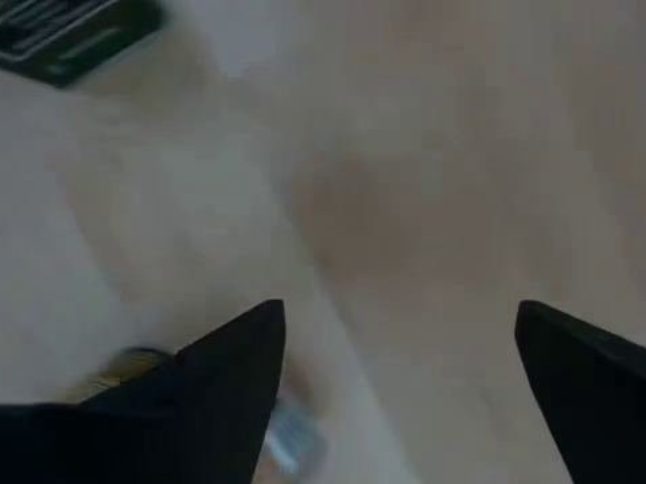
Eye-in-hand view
Prompt: Tell me the distance between the camera and point (469, 242).
Options: 19.6 cm | 36.8 cm
Response: 19.6 cm

Prompt: Depth to point (560, 85), please.
Options: 5.4 cm | 10.0 cm | 18.4 cm
Response: 18.4 cm

Prompt: Can you estimate how far point (560, 85) is from point (469, 242)?
Options: 3.9 cm | 2.8 cm | 8.0 cm | 5.6 cm
Response: 8.0 cm

Prompt: What's the depth of point (611, 278) in this frame?
Options: 19.4 cm | 38.4 cm
Response: 19.4 cm

Prompt: How far is point (326, 293) from me, looking through this camera?
Options: 20.3 cm | 43.0 cm
Response: 20.3 cm

Prompt: How far is point (429, 441) away from point (326, 293)?
Options: 1.3 cm | 9.0 cm | 4.7 cm | 2.5 cm
Response: 9.0 cm

Prompt: what is distance of point (464, 256) to the camera
Options: 5.5 cm | 10.4 cm | 2.9 cm | 19.7 cm
Response: 19.7 cm

Prompt: depth from camera for point (429, 441)
Options: 14.7 cm | 21.0 cm
Response: 21.0 cm

